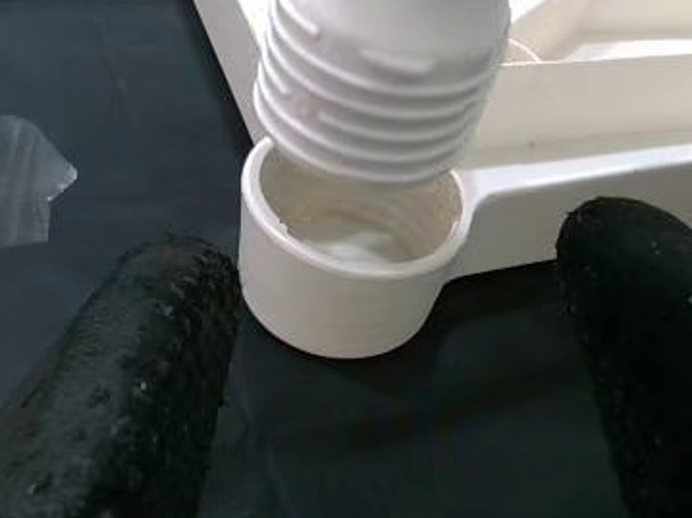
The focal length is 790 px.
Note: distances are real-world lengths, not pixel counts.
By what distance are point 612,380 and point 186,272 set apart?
0.048m

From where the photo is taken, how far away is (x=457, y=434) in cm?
16.8

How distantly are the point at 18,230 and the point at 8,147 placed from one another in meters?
0.031

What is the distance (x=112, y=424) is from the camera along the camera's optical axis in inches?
2.47

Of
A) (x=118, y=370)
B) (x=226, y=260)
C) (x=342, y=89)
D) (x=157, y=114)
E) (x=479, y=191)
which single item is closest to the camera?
(x=118, y=370)

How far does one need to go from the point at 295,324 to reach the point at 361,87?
0.205 feet

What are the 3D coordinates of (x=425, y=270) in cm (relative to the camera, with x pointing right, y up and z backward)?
(1.6, -0.2, -15.3)

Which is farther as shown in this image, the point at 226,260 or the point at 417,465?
the point at 417,465

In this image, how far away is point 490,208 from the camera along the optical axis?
6.80 inches

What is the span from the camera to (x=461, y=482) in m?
0.160

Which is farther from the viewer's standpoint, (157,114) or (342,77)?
(157,114)

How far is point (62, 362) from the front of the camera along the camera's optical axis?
6.8 centimetres

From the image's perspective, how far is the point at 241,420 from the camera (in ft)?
0.524

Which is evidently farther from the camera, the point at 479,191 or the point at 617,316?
the point at 479,191

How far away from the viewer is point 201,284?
84mm

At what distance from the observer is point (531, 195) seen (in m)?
0.175

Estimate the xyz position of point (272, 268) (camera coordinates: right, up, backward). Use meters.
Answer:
(-0.014, -0.002, -0.158)

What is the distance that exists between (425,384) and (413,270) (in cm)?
3.4

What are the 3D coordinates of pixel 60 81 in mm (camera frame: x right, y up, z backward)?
(-82, 51, -223)

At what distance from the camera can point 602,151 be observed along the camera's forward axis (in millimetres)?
232

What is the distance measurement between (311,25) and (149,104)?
11.6 centimetres

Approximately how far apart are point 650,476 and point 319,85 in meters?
0.076

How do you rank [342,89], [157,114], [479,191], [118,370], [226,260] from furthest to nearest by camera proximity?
1. [157,114]
2. [479,191]
3. [342,89]
4. [226,260]
5. [118,370]
